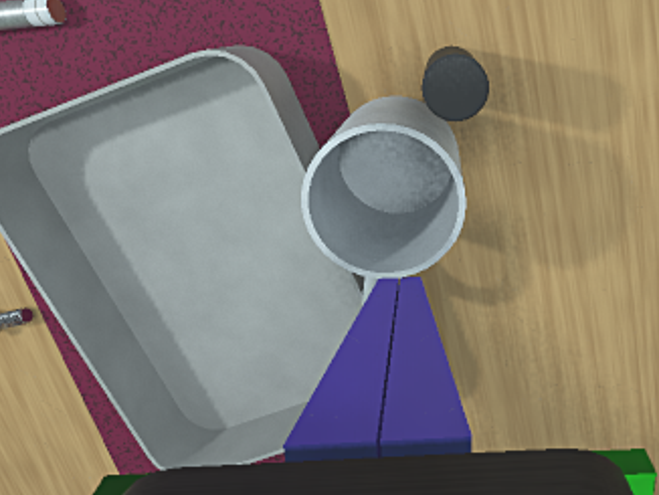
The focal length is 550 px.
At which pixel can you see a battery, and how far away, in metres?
(9, 15), 0.312 metres

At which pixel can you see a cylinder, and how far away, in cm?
(453,83), 22.9 cm

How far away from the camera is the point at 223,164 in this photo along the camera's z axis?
0.335 metres

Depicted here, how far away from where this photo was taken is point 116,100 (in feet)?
1.088

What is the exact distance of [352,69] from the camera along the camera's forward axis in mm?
303

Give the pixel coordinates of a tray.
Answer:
(178, 249)

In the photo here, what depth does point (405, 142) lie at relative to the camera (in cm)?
30.9

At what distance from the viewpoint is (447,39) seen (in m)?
0.286

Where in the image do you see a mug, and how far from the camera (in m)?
(387, 190), 0.322 m

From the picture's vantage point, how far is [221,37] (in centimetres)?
30.9
